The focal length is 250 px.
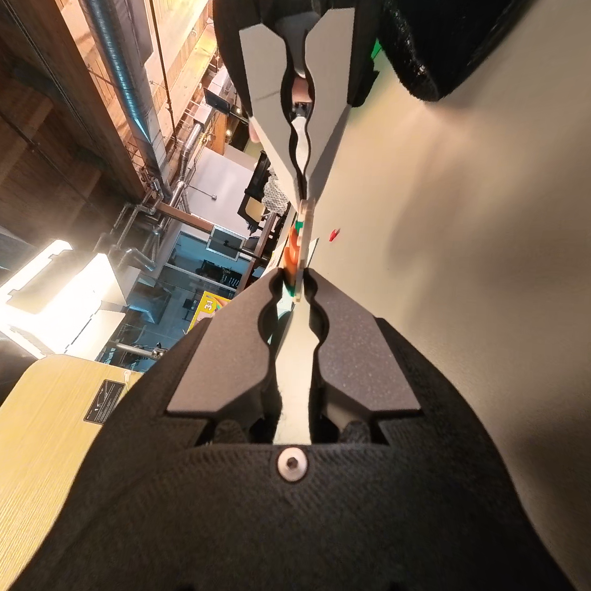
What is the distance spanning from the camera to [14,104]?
2412 millimetres

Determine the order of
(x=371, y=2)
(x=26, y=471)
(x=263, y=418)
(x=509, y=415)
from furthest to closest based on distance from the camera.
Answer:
(x=26, y=471) > (x=263, y=418) > (x=371, y=2) > (x=509, y=415)

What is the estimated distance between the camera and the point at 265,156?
220.2 cm

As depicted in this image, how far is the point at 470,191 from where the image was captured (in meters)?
0.143

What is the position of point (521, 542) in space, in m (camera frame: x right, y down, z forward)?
(0.040, 0.044, 0.044)

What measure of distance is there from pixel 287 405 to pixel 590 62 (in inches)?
12.05

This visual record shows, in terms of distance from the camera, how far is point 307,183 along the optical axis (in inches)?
6.10

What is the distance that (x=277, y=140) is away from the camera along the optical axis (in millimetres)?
148

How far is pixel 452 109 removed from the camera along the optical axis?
0.626 ft

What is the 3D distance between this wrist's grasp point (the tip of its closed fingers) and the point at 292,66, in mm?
117

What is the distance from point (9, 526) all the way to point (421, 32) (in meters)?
0.756

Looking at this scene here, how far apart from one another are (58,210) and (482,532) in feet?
16.095

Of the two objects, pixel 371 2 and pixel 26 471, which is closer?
pixel 371 2

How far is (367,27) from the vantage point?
0.416 feet

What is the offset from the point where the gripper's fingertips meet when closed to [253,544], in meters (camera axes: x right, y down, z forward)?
(-0.007, 0.056, -0.112)

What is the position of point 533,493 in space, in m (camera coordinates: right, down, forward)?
(0.073, 0.061, 0.076)

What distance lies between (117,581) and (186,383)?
0.038m

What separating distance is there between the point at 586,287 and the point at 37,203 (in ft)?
15.859

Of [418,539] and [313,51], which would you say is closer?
[418,539]

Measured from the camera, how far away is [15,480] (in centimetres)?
38.5

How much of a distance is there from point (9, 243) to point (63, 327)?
112.15 inches

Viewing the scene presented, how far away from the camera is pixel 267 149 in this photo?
154 millimetres

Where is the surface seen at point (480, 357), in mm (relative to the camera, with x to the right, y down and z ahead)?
(78, 26, 105)

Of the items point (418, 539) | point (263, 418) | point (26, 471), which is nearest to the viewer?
point (418, 539)

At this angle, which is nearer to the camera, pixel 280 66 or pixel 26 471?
pixel 280 66

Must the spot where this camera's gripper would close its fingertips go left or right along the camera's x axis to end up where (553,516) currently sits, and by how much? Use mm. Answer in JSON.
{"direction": "right", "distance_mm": 73}

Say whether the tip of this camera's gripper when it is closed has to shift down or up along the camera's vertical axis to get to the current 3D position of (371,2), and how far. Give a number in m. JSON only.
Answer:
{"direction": "up", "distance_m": 0.131}
